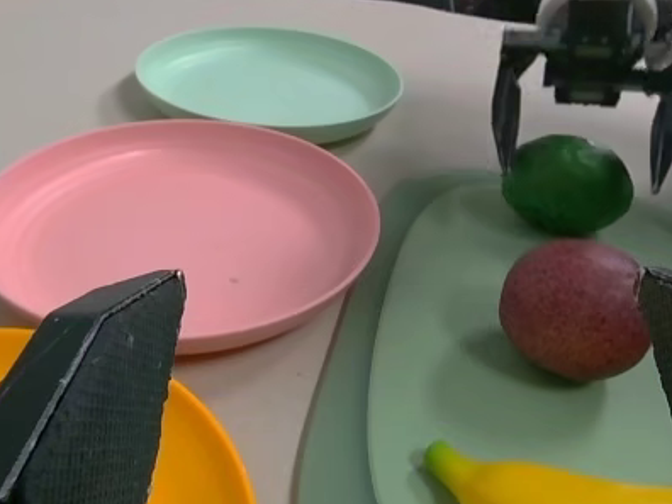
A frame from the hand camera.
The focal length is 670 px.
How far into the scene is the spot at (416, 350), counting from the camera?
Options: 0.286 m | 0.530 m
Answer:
0.286 m
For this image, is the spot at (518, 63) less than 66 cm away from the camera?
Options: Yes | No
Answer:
Yes
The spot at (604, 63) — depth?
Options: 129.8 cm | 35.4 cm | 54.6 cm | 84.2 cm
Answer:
35.4 cm
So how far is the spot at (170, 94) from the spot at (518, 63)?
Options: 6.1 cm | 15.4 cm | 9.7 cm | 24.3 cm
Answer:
24.3 cm
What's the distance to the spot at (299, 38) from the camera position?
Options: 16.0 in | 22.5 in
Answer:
22.5 in
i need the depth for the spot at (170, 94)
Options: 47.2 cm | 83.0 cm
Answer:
47.2 cm
